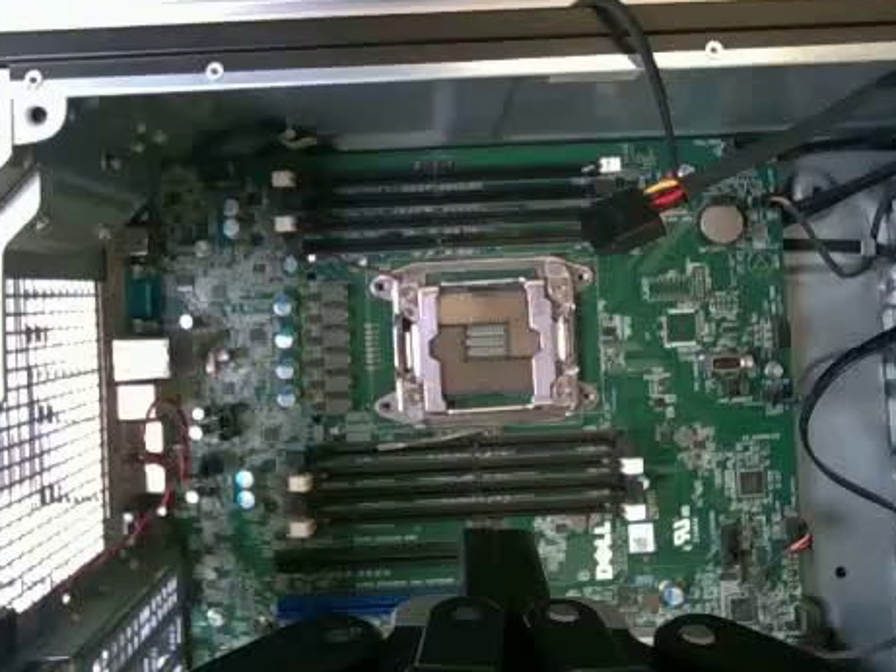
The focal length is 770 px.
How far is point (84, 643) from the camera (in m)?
0.25
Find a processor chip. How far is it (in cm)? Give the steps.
Position in the image: (486, 356)
Endpoints: (395, 345), (576, 339)
Size in the image = √((576 - 395)² + (345 - 339)²) = 181 px
Actual size ≈ 8.4 cm
Distance from the camera = focal length · actual size / size in the image = 770 · 8.4 / 181 = 35.7 cm
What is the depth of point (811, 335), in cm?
37.3
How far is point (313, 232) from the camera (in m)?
0.36
